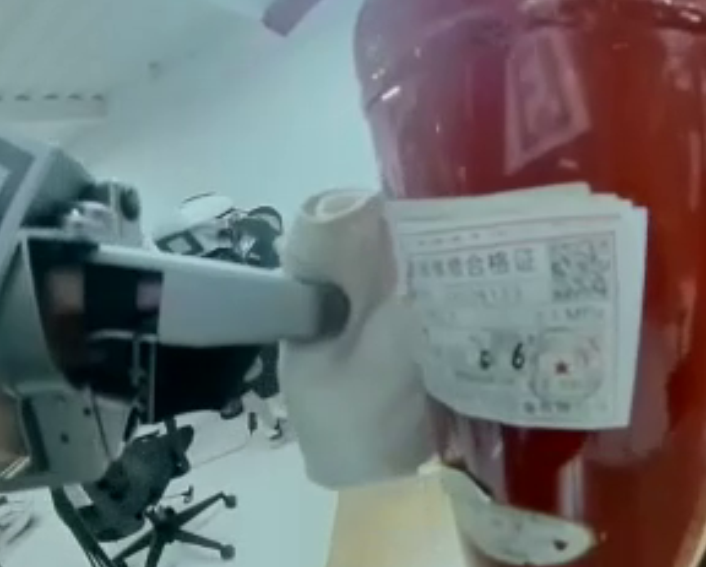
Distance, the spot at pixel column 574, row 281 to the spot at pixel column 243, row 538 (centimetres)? Around 179.1 centimetres, point to point.
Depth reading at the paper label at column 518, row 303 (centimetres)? The paper label at column 518, row 303 sits about 7.5 centimetres away.
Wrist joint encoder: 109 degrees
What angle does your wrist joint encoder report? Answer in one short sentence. The wrist joint encoder reports 109 degrees.
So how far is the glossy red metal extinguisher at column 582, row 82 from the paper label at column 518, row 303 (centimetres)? 4.6 centimetres or so.
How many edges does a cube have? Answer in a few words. Twelve edges
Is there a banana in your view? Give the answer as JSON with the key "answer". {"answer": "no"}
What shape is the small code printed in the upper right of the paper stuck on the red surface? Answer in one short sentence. The printed code is square.
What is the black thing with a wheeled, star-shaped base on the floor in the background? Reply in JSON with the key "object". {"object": "office chair"}
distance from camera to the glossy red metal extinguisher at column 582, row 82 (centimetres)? I'd say 6.1 centimetres.
